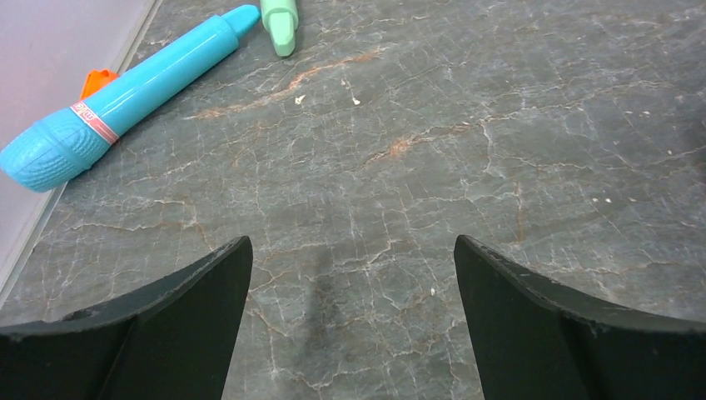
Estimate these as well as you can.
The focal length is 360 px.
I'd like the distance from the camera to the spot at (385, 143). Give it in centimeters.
26.2 cm
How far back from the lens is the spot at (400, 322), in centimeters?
20.3 cm
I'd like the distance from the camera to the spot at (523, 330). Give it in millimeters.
89 mm
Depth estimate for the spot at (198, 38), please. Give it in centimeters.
30.4 cm
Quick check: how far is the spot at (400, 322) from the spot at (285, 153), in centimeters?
14.6 cm
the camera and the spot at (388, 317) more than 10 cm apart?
Yes
